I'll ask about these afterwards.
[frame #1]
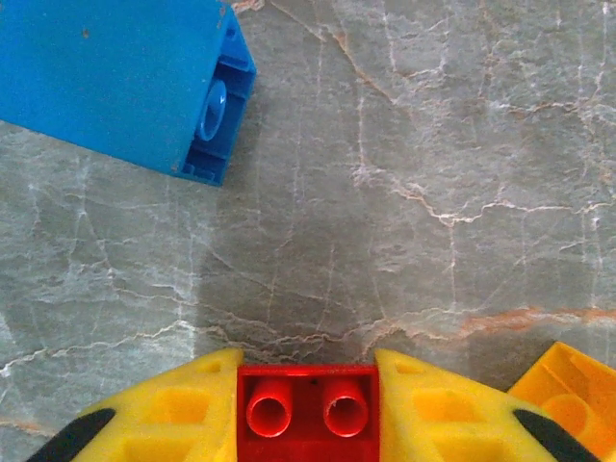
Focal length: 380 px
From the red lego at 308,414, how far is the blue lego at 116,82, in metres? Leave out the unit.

0.077

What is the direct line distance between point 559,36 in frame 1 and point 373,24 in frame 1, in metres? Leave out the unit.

0.048

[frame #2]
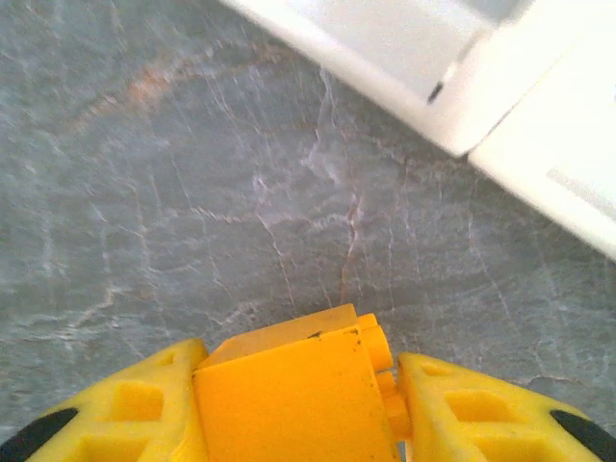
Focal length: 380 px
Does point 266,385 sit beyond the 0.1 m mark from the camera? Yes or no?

no

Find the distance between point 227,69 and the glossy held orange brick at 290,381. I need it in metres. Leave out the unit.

0.104

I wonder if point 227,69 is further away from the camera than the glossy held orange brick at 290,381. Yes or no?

yes

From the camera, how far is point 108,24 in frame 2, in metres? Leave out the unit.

0.131

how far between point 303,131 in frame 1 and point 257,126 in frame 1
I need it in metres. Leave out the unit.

0.012

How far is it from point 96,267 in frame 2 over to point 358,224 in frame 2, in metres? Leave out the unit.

0.092

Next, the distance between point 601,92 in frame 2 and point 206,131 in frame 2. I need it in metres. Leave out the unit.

0.108

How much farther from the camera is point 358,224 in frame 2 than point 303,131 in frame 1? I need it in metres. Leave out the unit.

0.028

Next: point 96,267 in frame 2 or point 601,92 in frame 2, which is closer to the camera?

point 601,92 in frame 2

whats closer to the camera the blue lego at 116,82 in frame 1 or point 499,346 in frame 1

blue lego at 116,82 in frame 1

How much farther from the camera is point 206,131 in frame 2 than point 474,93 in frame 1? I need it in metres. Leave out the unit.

0.032

